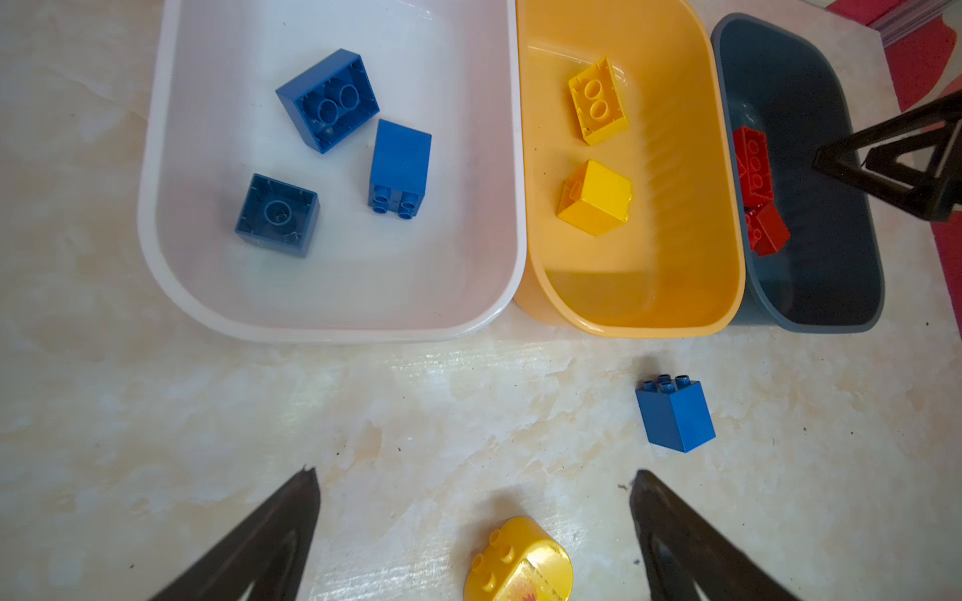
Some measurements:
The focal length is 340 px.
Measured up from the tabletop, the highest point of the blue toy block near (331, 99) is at 3.9 centimetres.
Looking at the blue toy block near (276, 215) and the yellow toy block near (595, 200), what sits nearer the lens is the blue toy block.
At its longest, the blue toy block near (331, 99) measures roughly 5.1 centimetres.
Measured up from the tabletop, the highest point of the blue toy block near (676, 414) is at 3.1 centimetres.
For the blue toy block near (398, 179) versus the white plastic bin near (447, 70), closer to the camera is the blue toy block.
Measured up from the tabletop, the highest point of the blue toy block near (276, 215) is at 2.5 centimetres.
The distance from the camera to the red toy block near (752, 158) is 31.5 centimetres.
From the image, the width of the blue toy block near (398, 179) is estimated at 3.1 centimetres.
